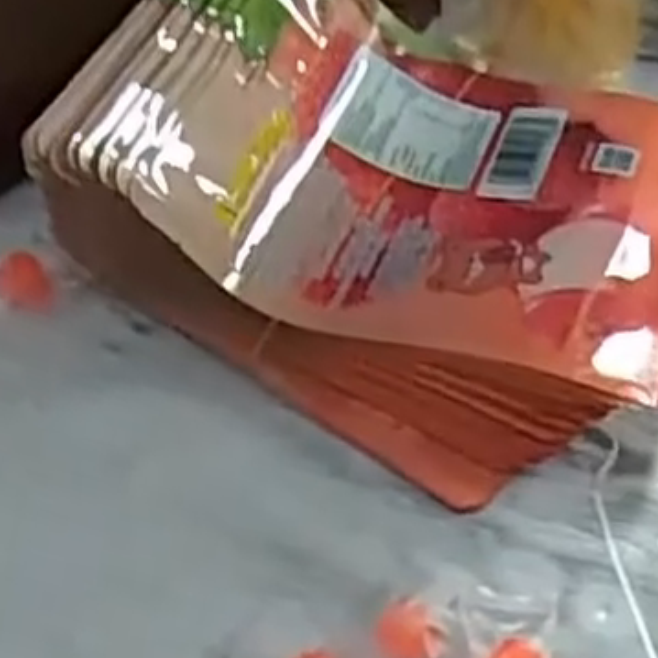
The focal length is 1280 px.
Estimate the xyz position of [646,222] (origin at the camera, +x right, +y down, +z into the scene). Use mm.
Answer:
(122, -41, 487)

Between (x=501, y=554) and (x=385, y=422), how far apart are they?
0.07m

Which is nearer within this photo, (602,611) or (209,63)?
(602,611)

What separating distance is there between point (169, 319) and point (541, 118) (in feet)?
0.57

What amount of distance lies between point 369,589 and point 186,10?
0.23 meters

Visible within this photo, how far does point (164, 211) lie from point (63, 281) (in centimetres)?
8.6

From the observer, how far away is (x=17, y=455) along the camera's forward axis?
19.28 inches

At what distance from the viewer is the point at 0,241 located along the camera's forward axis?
0.55 metres

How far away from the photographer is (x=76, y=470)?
484mm

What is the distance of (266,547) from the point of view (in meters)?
0.46

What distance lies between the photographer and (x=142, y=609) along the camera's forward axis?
0.44 metres

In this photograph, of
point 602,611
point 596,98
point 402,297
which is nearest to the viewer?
point 602,611

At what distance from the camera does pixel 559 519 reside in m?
0.45

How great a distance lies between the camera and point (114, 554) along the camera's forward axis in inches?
18.09

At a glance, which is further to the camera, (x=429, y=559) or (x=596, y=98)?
(x=596, y=98)

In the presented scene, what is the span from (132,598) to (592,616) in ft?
0.52

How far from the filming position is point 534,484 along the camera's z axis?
0.46 m

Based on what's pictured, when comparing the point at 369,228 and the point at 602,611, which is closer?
the point at 602,611

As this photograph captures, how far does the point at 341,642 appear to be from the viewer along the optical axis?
42.5cm

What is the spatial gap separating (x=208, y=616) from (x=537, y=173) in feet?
0.71

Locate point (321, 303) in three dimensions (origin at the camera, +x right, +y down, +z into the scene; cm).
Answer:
(-0.3, -1.0, 49.2)

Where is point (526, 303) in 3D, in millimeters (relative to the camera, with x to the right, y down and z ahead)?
(72, -9, 463)

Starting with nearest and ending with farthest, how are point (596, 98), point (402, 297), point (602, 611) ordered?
point (602, 611), point (402, 297), point (596, 98)
